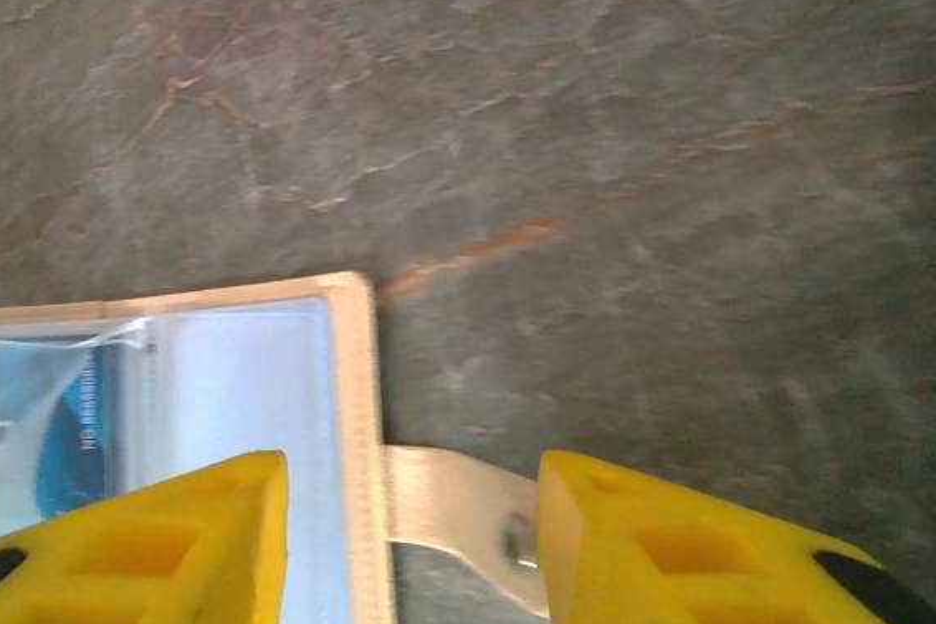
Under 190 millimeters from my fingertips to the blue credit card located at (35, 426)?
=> Yep.
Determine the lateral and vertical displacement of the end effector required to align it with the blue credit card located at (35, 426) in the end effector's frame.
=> Left by 107 millimeters / down by 54 millimeters.
